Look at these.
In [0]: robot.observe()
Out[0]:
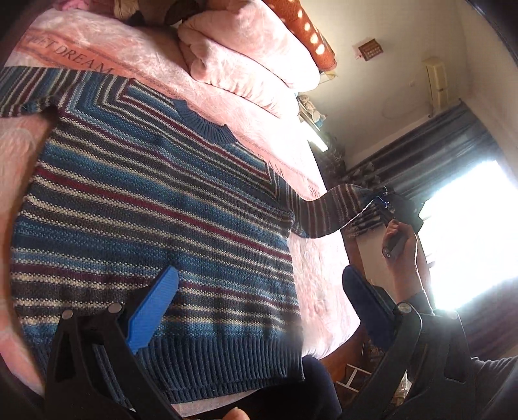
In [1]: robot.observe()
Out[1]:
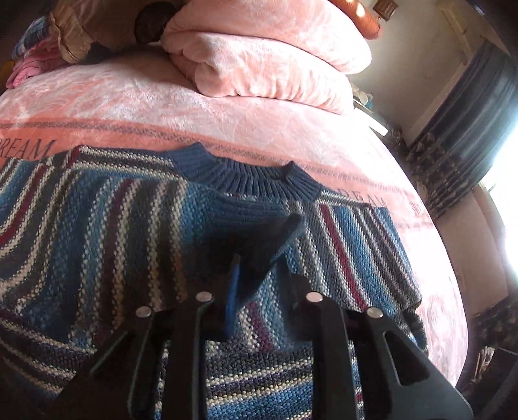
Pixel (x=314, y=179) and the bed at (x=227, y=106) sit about 0.21 meters from each other.
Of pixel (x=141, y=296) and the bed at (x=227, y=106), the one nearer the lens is pixel (x=141, y=296).
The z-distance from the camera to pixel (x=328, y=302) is 0.07 meters.
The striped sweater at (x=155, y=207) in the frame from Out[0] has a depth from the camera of 0.26 meters.
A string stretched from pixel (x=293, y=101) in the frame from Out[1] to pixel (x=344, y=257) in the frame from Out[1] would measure 0.46 meters.
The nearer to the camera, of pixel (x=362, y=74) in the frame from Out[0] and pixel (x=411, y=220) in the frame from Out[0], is pixel (x=411, y=220) in the frame from Out[0].
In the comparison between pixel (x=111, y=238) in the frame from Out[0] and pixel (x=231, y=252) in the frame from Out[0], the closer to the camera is pixel (x=111, y=238) in the frame from Out[0].
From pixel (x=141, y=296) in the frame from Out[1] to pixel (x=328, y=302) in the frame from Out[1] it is 0.10 meters.
